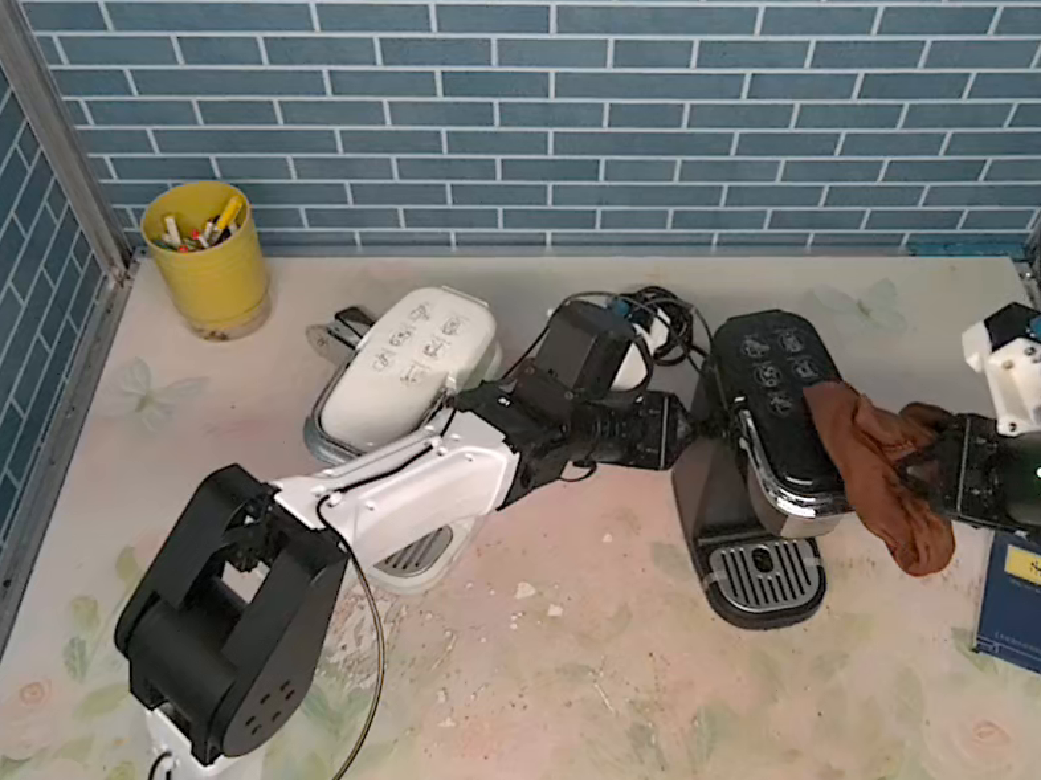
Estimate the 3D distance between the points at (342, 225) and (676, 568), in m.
0.613
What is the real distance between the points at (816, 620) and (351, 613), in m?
0.441
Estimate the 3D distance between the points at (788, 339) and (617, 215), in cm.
43.3
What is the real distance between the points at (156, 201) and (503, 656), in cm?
61.1
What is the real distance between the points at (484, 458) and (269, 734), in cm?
20.5
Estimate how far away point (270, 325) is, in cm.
115.3
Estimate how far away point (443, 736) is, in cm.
85.9
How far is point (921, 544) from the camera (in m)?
0.674
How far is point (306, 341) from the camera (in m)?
1.132
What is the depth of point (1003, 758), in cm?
85.5
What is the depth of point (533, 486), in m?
0.689
